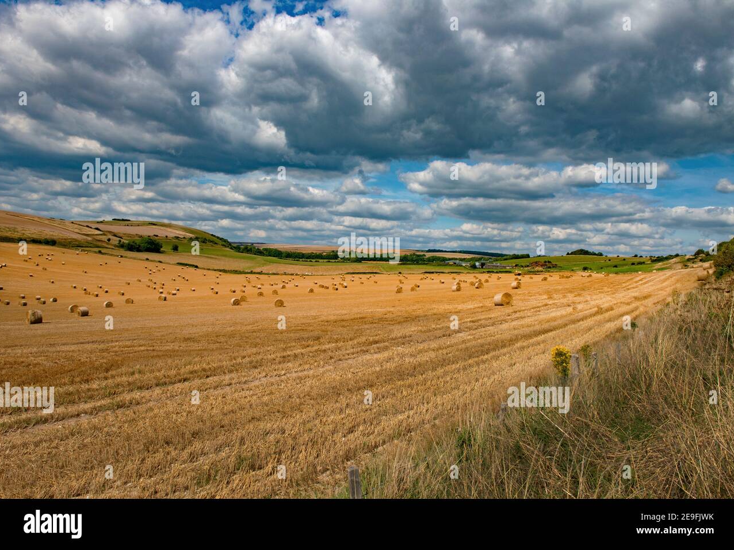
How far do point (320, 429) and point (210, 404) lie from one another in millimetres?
3248

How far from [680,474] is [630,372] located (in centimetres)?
367

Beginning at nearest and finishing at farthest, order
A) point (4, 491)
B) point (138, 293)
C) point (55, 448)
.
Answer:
point (4, 491), point (55, 448), point (138, 293)

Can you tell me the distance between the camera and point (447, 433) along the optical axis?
7.21 m

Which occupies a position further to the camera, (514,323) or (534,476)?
(514,323)

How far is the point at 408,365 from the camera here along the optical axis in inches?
535

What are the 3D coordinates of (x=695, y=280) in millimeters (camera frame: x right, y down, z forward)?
(24142, 431, 31307)

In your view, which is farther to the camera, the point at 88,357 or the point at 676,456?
the point at 88,357

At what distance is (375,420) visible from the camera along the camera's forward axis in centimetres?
887

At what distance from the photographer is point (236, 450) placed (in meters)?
7.26

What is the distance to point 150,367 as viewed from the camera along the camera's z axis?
13.4 meters

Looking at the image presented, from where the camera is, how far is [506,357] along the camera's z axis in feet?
47.0

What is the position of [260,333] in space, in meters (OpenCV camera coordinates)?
(-5.00, 2.76, 20.07)

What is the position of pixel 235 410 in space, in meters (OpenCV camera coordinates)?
(-2.93, 3.03, 9.56)

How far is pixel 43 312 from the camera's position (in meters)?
30.4

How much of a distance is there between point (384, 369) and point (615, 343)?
6483mm

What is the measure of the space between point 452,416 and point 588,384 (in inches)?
104

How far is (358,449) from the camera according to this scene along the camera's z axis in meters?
7.48

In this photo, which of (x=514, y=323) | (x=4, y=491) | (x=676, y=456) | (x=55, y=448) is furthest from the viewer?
(x=514, y=323)

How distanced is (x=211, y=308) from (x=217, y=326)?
11.0 meters

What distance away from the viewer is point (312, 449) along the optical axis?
736cm

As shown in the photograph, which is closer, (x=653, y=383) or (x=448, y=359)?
(x=653, y=383)

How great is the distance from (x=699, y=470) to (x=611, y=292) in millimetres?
37124
